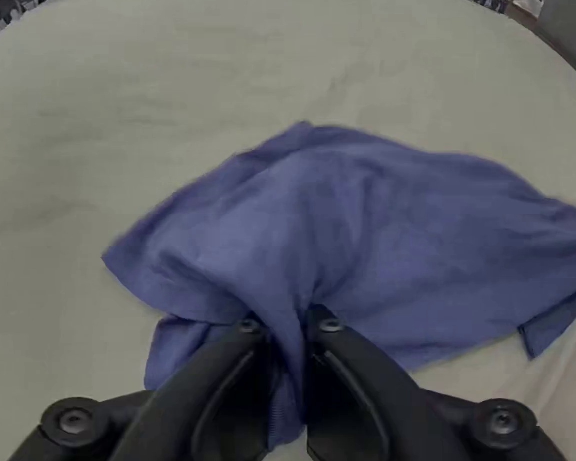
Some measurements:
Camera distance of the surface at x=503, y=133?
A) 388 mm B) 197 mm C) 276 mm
C
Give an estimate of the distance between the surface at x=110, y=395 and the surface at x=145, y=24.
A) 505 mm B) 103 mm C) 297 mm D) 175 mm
A
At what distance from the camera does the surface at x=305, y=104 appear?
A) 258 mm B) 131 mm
A
